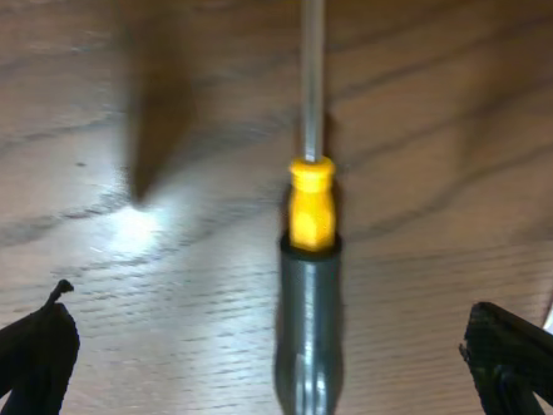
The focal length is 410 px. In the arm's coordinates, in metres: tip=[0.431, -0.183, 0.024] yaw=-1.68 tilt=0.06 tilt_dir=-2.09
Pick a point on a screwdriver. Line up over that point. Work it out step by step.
Screwdriver: at (309, 232)
Going straight down, the gripper lands at: (261, 253)
Error right in the image ≈ 0.012 m
Error up in the image ≈ 0.016 m
Image right, in the arm's axes = (cos(yaw), sin(yaw)) = (cos(-1.68), sin(-1.68)) = (-0.109, -0.994)
Image up, in the arm's axes = (-sin(yaw), cos(yaw)) = (0.994, -0.109)
Move = error right × image right + error up × image up = 0.012 × (-0.109, -0.994) + 0.016 × (0.994, -0.109) = (0.015, -0.014) m
New position = tip + move = (0.431, -0.183) + (0.015, -0.014) = (0.446, -0.197) m
Distance to move = √(0.015² + (-0.014)²) = 0.021 m
Lined up before the move (within 0.02 m)? 0.021 ≥ 0.02, so no
